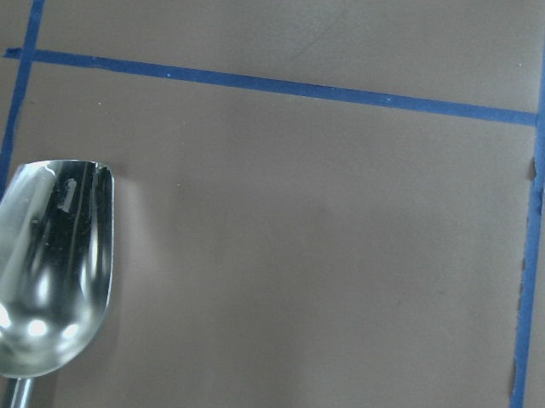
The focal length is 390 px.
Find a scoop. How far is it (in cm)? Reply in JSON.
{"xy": [57, 201], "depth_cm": 27.9}
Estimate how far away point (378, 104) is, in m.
0.303
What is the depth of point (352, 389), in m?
0.288
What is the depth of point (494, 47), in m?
0.305
